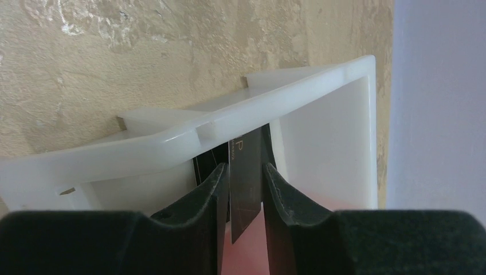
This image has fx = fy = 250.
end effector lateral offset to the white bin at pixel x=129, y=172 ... Left 0.033 meters
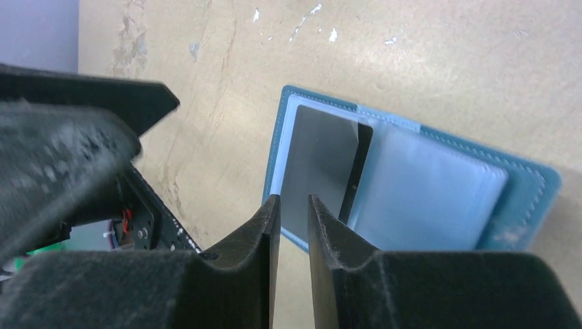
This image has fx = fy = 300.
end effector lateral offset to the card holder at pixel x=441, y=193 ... Right 0.065 meters
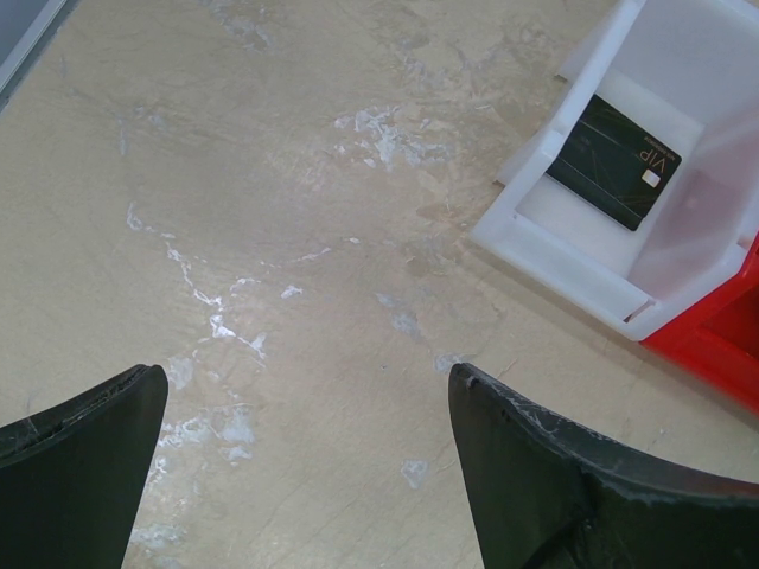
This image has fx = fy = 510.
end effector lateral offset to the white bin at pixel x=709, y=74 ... Right 0.243 meters
